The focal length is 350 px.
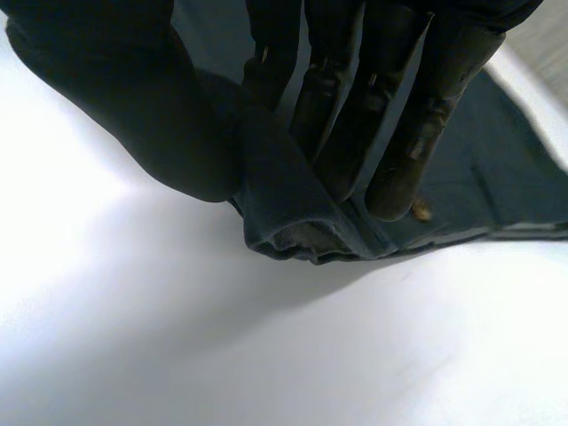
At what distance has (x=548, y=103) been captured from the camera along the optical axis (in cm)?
53.9

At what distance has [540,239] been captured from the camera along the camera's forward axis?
301 millimetres

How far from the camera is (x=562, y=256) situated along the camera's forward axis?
30.2cm

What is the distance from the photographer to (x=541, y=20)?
1.813 feet

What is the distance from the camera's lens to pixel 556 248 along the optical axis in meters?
0.303

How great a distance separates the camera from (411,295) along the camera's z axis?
0.691ft
